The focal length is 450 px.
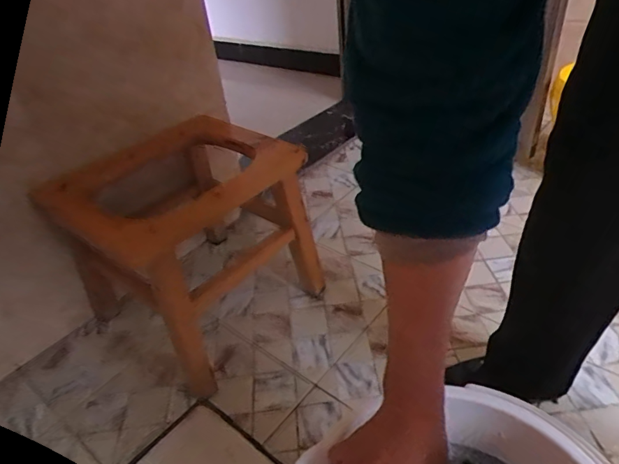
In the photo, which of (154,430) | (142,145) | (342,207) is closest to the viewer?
(154,430)

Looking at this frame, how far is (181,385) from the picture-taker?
77.5cm

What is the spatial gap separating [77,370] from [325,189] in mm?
730

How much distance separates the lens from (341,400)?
28.75 inches

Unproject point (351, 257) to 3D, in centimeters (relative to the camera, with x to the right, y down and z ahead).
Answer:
(9.3, 5.7, 100.7)

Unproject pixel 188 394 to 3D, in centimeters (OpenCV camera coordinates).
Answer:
(-20.3, 27.3, 75.6)

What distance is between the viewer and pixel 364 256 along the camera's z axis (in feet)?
3.30

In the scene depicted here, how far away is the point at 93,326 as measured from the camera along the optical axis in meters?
0.88

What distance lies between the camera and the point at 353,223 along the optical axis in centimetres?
109.3

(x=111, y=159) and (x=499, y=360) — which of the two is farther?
(x=111, y=159)

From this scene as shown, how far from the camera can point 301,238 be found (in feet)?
2.79

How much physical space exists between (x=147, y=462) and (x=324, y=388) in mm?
290

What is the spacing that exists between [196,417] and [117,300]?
11.66 inches

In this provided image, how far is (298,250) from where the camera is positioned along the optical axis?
0.85m

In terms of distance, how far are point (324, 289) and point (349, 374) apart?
21.2 cm

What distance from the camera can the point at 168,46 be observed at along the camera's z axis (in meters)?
0.87

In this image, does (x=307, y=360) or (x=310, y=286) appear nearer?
(x=307, y=360)

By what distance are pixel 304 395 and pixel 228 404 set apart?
0.13m

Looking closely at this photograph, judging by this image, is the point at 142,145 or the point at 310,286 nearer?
the point at 142,145

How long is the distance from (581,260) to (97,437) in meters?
0.74

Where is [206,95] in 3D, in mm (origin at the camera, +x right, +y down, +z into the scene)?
(-233, -308, 1017)

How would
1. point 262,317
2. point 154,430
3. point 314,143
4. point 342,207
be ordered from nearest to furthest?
point 154,430 < point 262,317 < point 342,207 < point 314,143

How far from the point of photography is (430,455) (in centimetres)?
34.7
